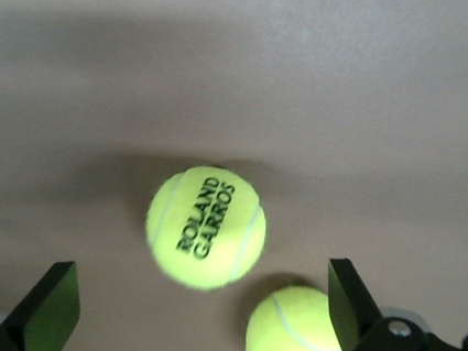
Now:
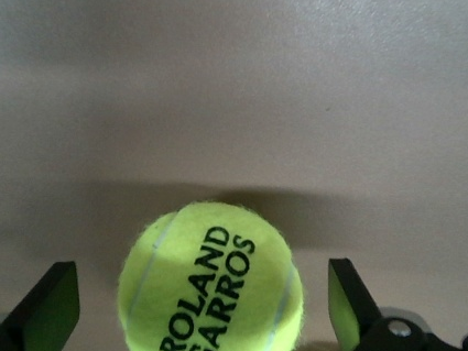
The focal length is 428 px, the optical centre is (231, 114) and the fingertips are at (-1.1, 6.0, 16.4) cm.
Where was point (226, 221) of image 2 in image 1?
[217, 175]
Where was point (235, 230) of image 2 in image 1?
[222, 179]
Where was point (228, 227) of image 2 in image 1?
[218, 178]
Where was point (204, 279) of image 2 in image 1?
[203, 205]
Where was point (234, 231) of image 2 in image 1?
[221, 180]
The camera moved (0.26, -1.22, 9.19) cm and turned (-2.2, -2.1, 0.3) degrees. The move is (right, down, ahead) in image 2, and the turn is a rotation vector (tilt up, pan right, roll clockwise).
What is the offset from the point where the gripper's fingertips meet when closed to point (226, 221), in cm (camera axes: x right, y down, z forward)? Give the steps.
Match in image 1: (217, 175)
Lens distortion: small
Corrected for the turn = (217, 175) rotated by (2.2, 2.1, -0.3) degrees = (233, 158)
Disparity in y = 158 − 221 = -63 px
Pixels from centre = 158 − 114 = 44 px
Depth = (focal length × move down − pixels from centre × move ahead) ÷ disparity = (428 × (-1.22) − 44 × 9.19) ÷ (-63) = (-522.16 − 404.36) ÷ (-63) = -926.52 ÷ (-63) = 14.7 cm
Right of the camera = (x − centre x) × depth ÷ focal length = (226 − 231) × 14.7 ÷ 428 = -0.2 cm
Down from the camera = (y − centre y) × depth ÷ focal length = (221 − 114) × 14.7 ÷ 428 = 3.7 cm
From the fingertips = (right, down, depth) − fingertips = (-0.2, 3.7, 14.7) − (-1.1, 6.0, 16.4) = (0.9, -2.3, -1.7) cm
Between the fingers? no
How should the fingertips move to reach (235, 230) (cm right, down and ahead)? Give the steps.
Match in image 1: (222, 179)
Lens distortion: small
Corrected for the turn = (222, 179) rotated by (2.2, 2.1, -0.3) degrees = (238, 162)
Disparity in y = 162 − 230 = -68 px
Pixels from centre = 162 − 114 = 48 px
Depth = (focal length × move down − pixels from centre × move ahead) ÷ disparity = (428 × (-1.22) − 48 × 9.19) ÷ (-68) = (-522.16 − 441.12) ÷ (-68) = -963.28 ÷ (-68) = 14.2 cm
Right of the camera = (x − centre x) × depth ÷ focal length = (235 − 231) × 14.2 ÷ 428 = 0.1 cm
Down from the camera = (y − centre y) × depth ÷ focal length = (230 − 114) × 14.2 ÷ 428 = 3.8 cm
From the fingertips = (right, down, depth) − fingertips = (0.1, 3.8, 14.2) − (-1.1, 6.0, 16.4) = (1.2, -2.2, -2.2) cm
Between the fingers? no
